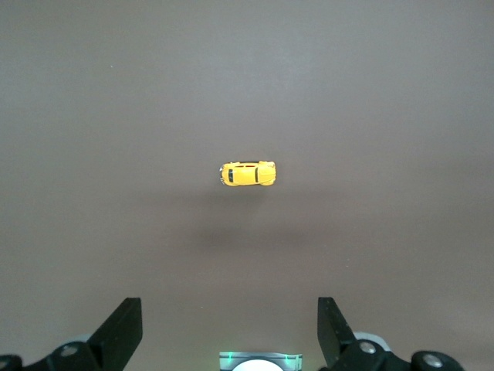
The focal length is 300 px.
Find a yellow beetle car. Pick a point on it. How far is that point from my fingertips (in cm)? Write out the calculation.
Where the fingertips would meet: pixel (230, 302), depth ≈ 16.4 cm
Yellow beetle car: pixel (245, 173), depth ≈ 57.3 cm
Forward = object depth - fingertip depth = 57.3 - 16.4 = 40.9 cm
Right of the fingertips ≈ 0.4 cm
Down from the fingertips ≈ -9.2 cm
Total distance = √(forward² + right² + down²) = √(40.9² + 0.4² + (-9.2)²) = 41.9 cm
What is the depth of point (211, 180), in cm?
61.2
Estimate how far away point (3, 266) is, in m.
0.67
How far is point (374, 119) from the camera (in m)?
0.57
